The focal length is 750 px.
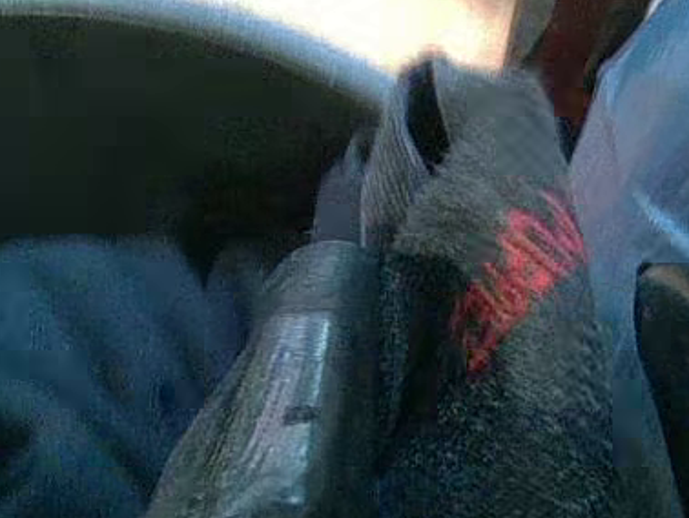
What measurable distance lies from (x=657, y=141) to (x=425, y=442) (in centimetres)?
37.8

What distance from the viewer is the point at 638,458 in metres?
0.083

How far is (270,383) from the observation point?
2.66 inches

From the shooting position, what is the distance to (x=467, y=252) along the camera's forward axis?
96 millimetres

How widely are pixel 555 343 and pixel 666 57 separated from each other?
35.3cm

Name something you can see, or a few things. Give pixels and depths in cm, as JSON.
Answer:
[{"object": "darker clothes", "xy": [19, 369], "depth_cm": 14.4}, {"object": "dark grey garment", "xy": [493, 369], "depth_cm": 8.9}]

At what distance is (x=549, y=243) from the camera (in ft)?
0.320

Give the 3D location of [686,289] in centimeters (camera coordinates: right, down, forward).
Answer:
(3.8, 0.4, 7.9)

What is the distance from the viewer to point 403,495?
3.39 inches

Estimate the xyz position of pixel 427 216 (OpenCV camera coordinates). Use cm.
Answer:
(1.1, -0.6, 9.8)

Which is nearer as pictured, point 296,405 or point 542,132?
point 296,405

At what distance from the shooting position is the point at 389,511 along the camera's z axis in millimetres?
86

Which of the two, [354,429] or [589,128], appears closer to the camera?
[354,429]

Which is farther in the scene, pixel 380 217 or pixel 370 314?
pixel 380 217

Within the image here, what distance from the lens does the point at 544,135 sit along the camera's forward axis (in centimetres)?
10.9

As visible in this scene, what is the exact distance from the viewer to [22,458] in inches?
4.90

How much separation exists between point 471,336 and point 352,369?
0.024 meters
